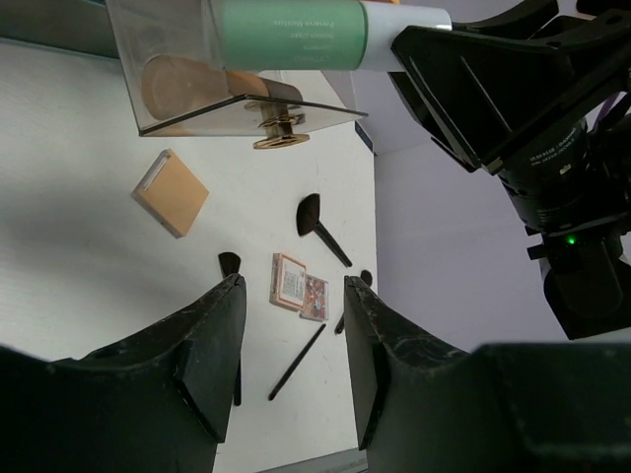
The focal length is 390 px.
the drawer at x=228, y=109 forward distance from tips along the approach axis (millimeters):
76
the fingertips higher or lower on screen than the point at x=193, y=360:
higher
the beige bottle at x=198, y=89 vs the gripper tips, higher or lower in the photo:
higher
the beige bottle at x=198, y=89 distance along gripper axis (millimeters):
78
